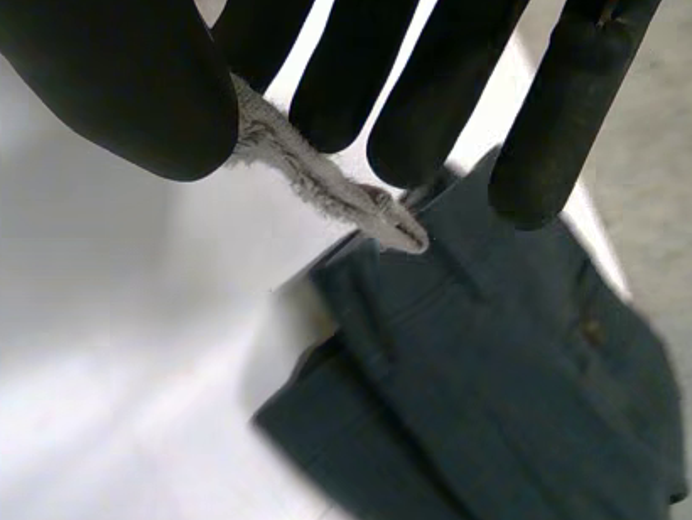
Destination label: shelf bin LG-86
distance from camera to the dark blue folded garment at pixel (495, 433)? 0.309 m.
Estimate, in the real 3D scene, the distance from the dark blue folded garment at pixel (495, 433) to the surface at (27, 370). 0.203 m.
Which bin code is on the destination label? LG-86
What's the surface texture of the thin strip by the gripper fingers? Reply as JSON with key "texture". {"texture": "fuzzy, frayed"}
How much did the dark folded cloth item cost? Can't tell from the photo
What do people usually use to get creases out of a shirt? An iron or steamer
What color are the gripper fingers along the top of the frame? Black
